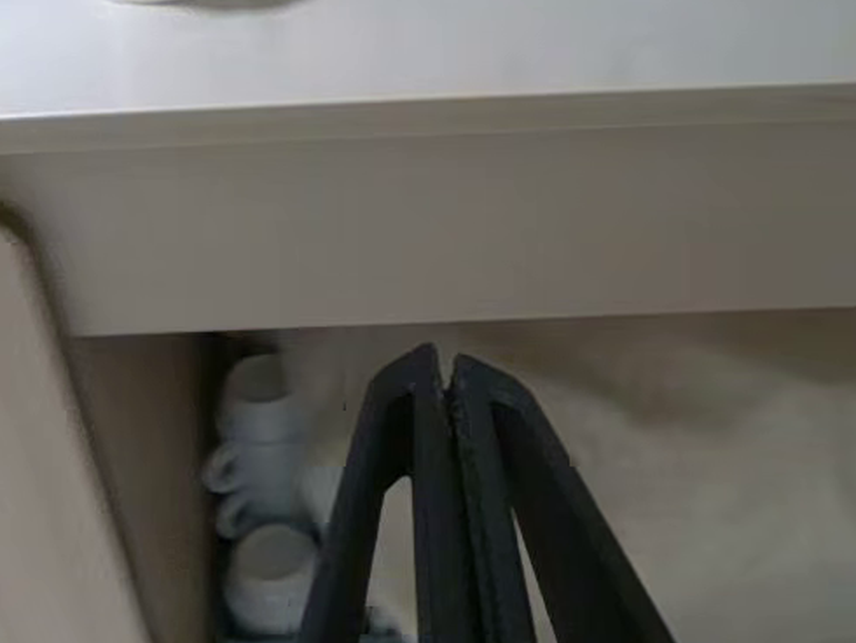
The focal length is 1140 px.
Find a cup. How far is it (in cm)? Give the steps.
Location: (271, 561)
Endpoints: (257, 635), (280, 525)
Apparent span = √((280 - 257)² + (635 - 525)²) = 112 px
True span ≈ 7.7 cm
Distance = focal length × true span / apparent span = 1140 × 7.7 / 112 = 78.4 cm
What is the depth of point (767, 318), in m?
0.710
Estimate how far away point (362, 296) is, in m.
0.456
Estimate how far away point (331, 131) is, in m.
0.399
